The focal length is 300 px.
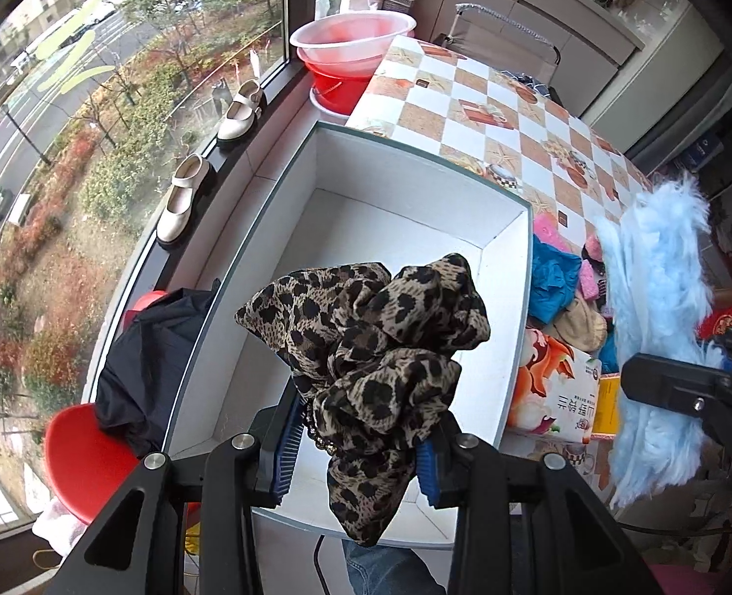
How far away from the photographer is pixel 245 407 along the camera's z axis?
243 mm

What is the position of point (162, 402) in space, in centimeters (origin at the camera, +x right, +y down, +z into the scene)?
(-30.5, 15.7, 36.2)

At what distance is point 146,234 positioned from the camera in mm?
647

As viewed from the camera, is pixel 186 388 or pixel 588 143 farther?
pixel 588 143

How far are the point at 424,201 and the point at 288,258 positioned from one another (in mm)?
146

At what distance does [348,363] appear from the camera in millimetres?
84

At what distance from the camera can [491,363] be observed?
22.3cm

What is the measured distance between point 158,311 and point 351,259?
35.6 centimetres

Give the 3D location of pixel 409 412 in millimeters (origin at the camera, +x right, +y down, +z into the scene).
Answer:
(12, 31, 76)

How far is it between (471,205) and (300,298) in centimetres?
22.7

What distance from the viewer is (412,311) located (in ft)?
0.25

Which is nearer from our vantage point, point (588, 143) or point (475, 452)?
point (475, 452)

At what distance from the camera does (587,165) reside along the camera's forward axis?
0.44 metres

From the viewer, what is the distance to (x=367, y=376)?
7.5cm

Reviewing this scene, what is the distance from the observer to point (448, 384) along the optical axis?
7.6 centimetres

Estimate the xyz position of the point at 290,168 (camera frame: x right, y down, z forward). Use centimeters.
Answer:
(-5.7, -9.9, 21.2)

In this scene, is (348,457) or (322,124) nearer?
(348,457)

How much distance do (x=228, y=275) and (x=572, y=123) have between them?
706mm

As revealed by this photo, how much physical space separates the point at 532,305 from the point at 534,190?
20.4 centimetres

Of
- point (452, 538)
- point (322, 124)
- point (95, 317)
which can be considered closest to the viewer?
point (452, 538)

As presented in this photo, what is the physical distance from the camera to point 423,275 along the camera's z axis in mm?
81

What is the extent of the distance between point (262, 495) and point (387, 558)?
457 millimetres

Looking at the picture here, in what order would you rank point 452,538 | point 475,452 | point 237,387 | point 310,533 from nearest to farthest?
point 475,452
point 452,538
point 237,387
point 310,533
